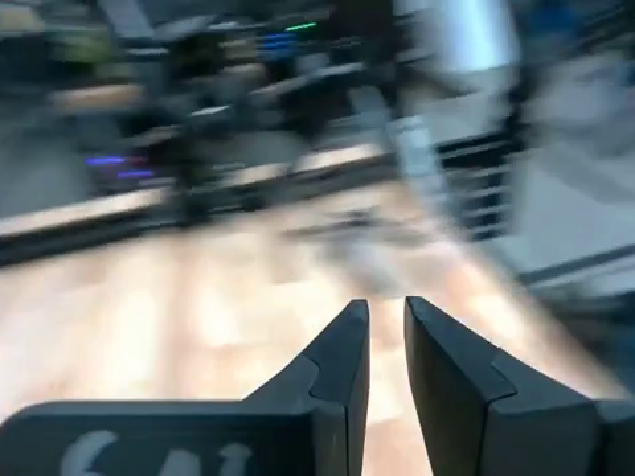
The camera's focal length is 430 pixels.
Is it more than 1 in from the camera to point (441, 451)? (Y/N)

Y.

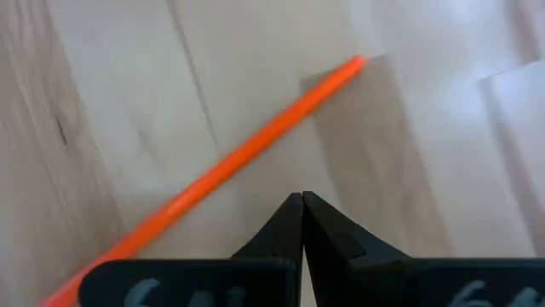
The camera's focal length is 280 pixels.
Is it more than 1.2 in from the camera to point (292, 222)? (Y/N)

Y.

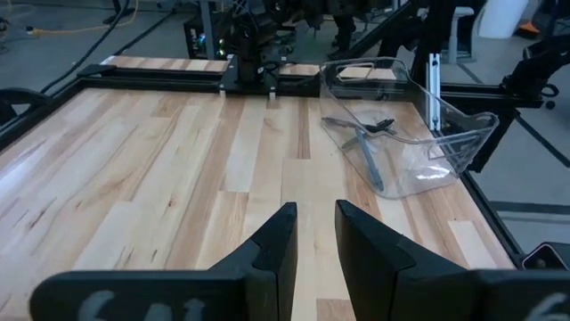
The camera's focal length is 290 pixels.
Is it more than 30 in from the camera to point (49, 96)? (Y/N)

N.

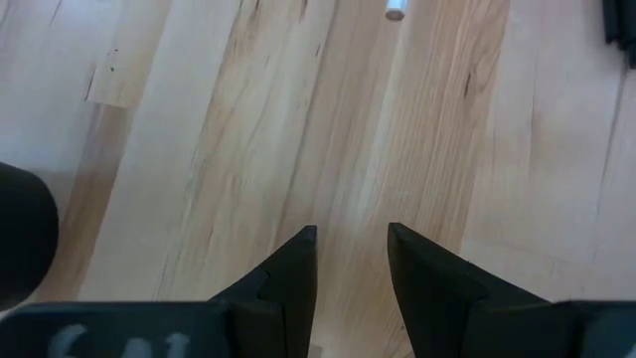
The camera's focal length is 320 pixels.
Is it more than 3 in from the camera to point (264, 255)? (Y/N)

Y.

